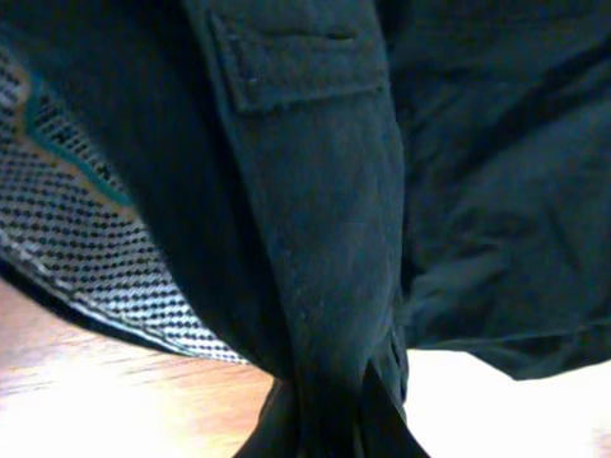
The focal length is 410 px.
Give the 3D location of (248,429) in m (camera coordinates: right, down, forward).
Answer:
(-0.044, 0.156, 0.325)

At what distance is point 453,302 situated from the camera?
294 mm

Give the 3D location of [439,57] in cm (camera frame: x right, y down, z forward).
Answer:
(8.7, -11.0, 26.0)

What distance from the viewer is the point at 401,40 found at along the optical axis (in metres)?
0.254

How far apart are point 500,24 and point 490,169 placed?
93mm

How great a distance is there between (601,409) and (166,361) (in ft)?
1.195

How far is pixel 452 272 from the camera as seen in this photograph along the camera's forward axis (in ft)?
0.958

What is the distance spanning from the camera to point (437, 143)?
275 mm

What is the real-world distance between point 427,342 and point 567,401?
155mm

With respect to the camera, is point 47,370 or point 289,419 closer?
point 289,419

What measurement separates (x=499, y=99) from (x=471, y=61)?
32mm

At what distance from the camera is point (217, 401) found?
318 mm

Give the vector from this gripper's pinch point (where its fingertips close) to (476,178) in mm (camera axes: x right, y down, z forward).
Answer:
(113, -69, 184)

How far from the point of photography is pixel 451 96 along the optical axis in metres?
0.268

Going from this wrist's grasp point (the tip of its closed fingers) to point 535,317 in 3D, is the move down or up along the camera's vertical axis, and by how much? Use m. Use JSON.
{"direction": "down", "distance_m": 0.031}

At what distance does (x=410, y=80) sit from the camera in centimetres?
26.5

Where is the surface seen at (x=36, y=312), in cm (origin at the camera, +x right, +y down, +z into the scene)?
(-18.4, 5.7, 29.6)

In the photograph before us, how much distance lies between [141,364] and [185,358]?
31 millimetres

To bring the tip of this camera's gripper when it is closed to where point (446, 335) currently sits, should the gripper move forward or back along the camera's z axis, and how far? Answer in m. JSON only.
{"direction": "forward", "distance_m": 0.199}

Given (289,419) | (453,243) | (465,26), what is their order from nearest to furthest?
(289,419) → (465,26) → (453,243)

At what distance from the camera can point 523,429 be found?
1.107 ft

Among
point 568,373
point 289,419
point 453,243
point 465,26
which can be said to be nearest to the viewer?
point 289,419

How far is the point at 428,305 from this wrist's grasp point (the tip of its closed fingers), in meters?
0.216

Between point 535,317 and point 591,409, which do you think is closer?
point 535,317

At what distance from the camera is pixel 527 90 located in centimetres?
26.5

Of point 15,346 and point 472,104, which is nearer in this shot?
point 472,104

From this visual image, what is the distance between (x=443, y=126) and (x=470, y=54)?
0.048 meters
